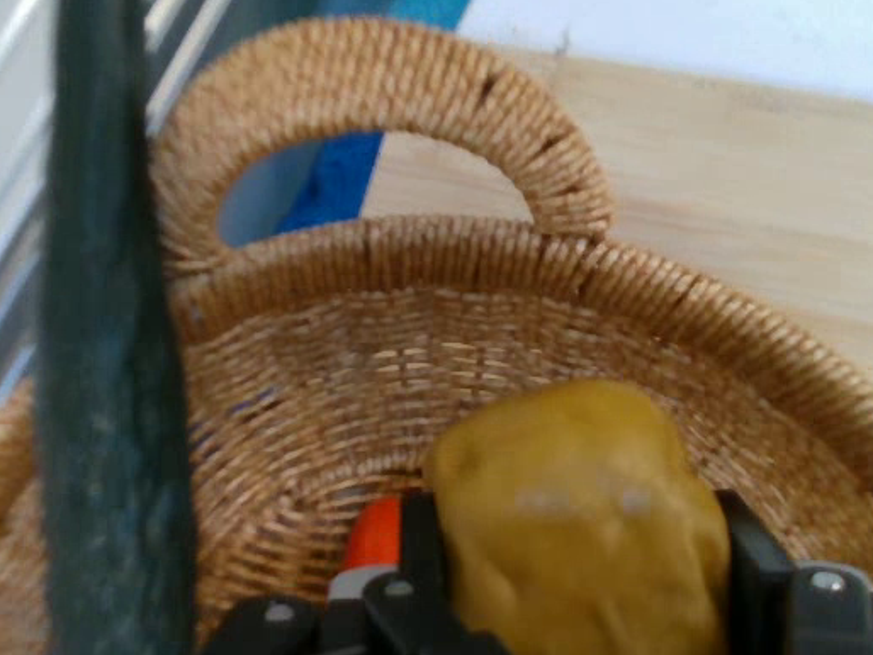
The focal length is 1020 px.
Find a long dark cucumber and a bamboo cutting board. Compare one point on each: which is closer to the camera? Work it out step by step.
Long dark cucumber: at (119, 530), depth ≈ 22.2 cm
Bamboo cutting board: at (783, 192), depth ≈ 30.8 cm
Comparison: 22.2 < 30.8
Closer to the camera: long dark cucumber
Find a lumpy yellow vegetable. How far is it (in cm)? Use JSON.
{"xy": [588, 540], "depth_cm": 15.1}
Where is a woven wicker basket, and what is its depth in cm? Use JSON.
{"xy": [342, 340], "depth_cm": 27.6}
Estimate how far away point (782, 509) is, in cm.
25.1
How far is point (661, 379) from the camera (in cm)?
25.4
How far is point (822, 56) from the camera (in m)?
0.34
